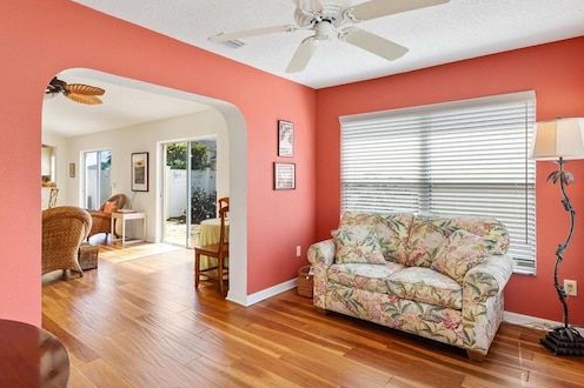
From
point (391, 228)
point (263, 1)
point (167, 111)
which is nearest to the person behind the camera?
point (263, 1)

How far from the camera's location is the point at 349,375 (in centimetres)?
240

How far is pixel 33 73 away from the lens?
202 cm

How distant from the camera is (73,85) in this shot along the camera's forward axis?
3249 mm

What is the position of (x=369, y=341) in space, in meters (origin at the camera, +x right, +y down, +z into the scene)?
(0.59, 1.15, 2.91)

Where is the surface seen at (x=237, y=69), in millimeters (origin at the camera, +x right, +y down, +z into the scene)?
(-541, -1209, 3441)

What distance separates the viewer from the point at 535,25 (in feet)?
9.18

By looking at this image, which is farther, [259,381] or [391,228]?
[391,228]

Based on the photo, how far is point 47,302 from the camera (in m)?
3.48

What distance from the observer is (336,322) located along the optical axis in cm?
325

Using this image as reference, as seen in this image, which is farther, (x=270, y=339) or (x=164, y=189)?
(x=164, y=189)

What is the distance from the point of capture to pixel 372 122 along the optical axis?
4169mm

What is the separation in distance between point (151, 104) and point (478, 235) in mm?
4806

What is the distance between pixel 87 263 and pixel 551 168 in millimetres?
5372

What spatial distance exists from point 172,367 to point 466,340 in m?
2.04

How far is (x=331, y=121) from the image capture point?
14.7 feet

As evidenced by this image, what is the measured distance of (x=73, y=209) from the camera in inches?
166

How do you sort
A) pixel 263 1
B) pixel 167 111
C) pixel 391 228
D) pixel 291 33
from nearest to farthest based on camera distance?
1. pixel 263 1
2. pixel 291 33
3. pixel 391 228
4. pixel 167 111

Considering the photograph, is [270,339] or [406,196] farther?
[406,196]

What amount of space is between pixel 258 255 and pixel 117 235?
475 centimetres

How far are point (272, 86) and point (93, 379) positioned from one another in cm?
307

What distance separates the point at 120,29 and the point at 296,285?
3.19 metres

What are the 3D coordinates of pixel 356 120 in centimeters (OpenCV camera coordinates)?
(73, -86, 425)
